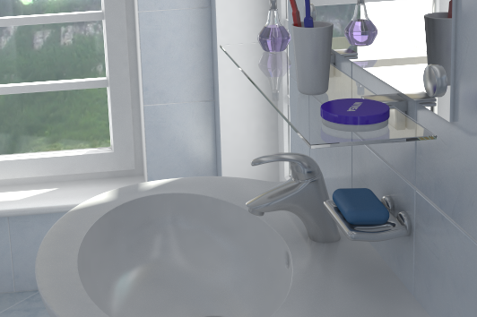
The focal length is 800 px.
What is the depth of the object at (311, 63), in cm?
113.1
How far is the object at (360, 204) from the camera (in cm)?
111.3
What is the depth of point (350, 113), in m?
0.979
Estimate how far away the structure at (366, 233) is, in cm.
111.7
